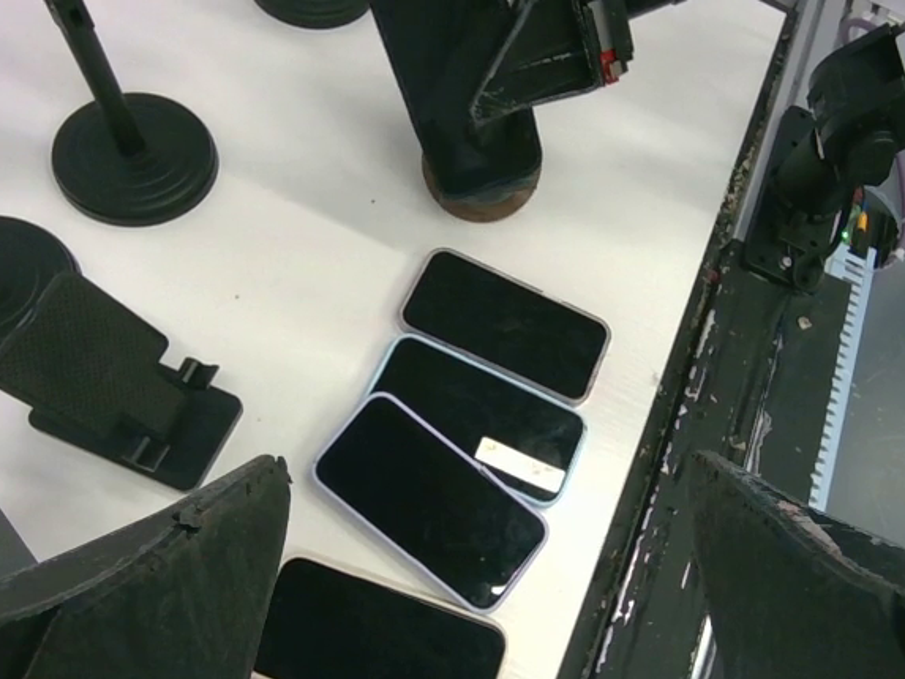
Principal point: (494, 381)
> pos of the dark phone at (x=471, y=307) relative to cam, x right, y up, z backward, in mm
(-17, 55, -504)
